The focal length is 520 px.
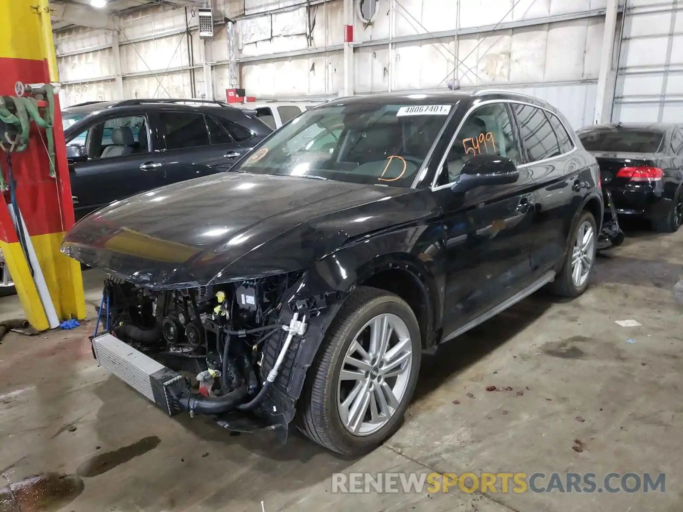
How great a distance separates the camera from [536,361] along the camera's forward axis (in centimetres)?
333

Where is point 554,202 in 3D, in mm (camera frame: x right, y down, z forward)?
(1465, -371, 3572)

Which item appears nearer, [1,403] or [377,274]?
[377,274]

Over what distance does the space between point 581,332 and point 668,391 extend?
86cm

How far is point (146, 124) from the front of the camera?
541 cm

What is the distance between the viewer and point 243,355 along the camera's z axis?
216cm

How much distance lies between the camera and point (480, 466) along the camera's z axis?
2.32 meters

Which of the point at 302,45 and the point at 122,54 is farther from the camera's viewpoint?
the point at 122,54

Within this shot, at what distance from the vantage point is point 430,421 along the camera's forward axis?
2656mm

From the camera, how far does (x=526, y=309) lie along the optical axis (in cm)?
421

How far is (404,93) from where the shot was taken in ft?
10.7

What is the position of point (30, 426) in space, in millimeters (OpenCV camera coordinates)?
(-1588, 874, 2658)

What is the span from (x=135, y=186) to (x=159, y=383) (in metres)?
3.54

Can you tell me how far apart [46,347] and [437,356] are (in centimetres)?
267

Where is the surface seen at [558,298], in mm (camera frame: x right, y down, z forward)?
(1856, 359, 4438)

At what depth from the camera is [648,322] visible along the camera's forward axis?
13.0 feet

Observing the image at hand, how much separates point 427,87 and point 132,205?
33.2ft

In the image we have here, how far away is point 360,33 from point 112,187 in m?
9.10

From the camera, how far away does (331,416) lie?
2.16 meters

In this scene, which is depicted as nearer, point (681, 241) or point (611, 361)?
point (611, 361)

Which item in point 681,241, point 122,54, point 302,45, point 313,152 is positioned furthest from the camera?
point 122,54

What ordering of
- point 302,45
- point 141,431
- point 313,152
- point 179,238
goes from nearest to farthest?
point 179,238 < point 141,431 < point 313,152 < point 302,45

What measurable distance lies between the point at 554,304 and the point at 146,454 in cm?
333
